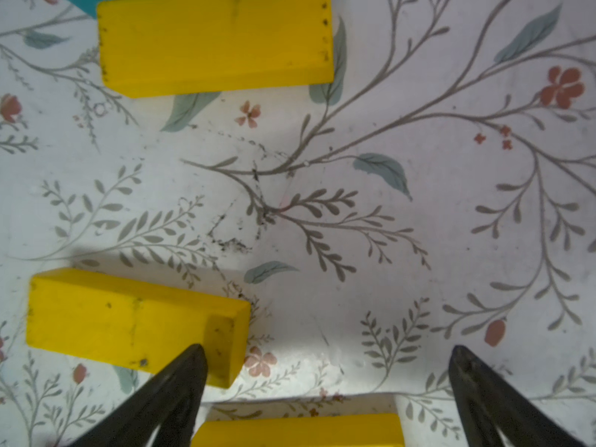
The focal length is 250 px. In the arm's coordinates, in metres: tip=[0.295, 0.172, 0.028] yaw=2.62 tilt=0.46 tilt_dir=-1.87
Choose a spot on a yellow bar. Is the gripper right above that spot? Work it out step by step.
Yellow bar: at (129, 323)
Where the gripper would land: (333, 342)
Error right in the image ≈ -0.082 m
Error up in the image ≈ 0.010 m
Image right, in the arm's axes = (cos(yaw), sin(yaw)) = (cos(2.62), sin(2.62)) = (-0.867, 0.498)
Image up, in the arm's axes = (-sin(yaw), cos(yaw)) = (-0.498, -0.867)
Move = error right * image right + error up * image up = -0.082 * (-0.867, 0.498) + 0.010 * (-0.498, -0.867) = (0.066, -0.050) m
Target = tip + move = (0.295, 0.172) + (0.066, -0.050) = (0.361, 0.122) m
Distance to move = sqrt(0.066^2 + (-0.050)^2) = 0.083 m
Lined up (within 0.02 m)? 0.083 >= 0.02, so no
